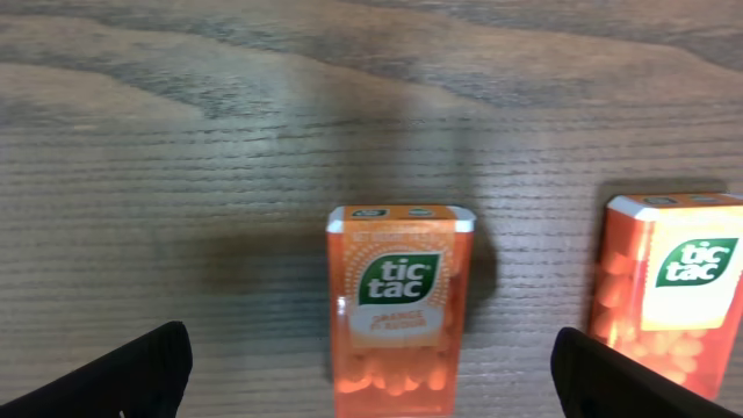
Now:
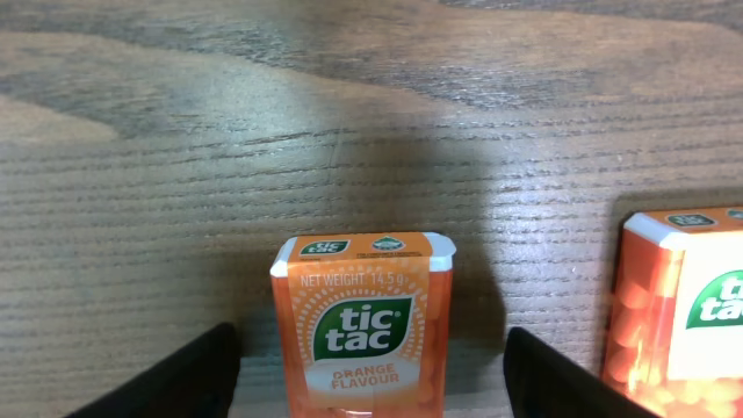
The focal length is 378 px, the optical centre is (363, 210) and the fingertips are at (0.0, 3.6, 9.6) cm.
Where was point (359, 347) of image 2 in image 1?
[395, 294]
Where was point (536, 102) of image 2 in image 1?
[541, 103]
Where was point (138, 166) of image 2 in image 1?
[217, 142]
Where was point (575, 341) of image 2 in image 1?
[567, 305]
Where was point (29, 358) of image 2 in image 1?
[106, 306]
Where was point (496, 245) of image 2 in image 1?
[504, 219]
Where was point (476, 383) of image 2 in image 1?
[482, 339]
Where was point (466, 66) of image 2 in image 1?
[486, 72]
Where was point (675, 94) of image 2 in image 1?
[648, 101]
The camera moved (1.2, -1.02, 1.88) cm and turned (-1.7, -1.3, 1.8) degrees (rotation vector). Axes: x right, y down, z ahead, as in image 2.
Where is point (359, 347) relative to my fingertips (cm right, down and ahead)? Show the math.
Same point in image 1: (395, 294)
Lens distortion: small
Without the rotation = (395, 294) rotated by (1.7, 1.3, -1.8) degrees = (406, 281)
Parallax in y = 281 - 347 = -66 px
Pixels from centre = 281 - 210 = 71 px
Depth = (focal length * move down - pixels from centre * move ahead) / parallax = (378 * (-1.02) - 71 * 1.88) / (-66) = (-385.56 - 133.48) / (-66) = -519.04 / (-66) = 7.9 cm
Right of the camera = (x - centre x) * depth / focal length = (359 - 363) * 7.9 / 378 = -0.1 cm
Down from the camera = (y - centre y) * depth / focal length = (347 - 210) * 7.9 / 378 = 2.9 cm
From the fingertips = (right, down, depth) - fingertips = (-0.1, 2.9, 7.9) - (0.0, 3.6, 9.6) = (-0.1, -0.7, -1.7) cm
Between the fingers? maybe
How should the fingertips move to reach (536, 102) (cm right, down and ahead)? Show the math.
Same point in image 1: (541, 103)
Lens distortion: small
Without the rotation = (541, 103) rotated by (1.7, 1.3, -1.8) degrees = (550, 84)
Parallax in y = 84 - 102 = -18 px
Pixels from centre = 84 - 210 = -126 px
Depth = (focal length * move down - pixels from centre * move ahead) / parallax = (378 * (-1.02) - (-126) * 1.88) / (-18) = (-385.56 - (-236.88)) / (-18) = -148.68 / (-18) = 8.3 cm
Right of the camera = (x - centre x) * depth / focal length = (536 - 363) * 8.3 / 378 = 3.8 cm
Down from the camera = (y - centre y) * depth / focal length = (102 - 210) * 8.3 / 378 = -2.4 cm
From the fingertips = (right, down, depth) - fingertips = (3.8, -2.4, 8.3) - (0.0, 3.6, 9.6) = (3.8, -6.0, -1.3) cm
Between the fingers? no
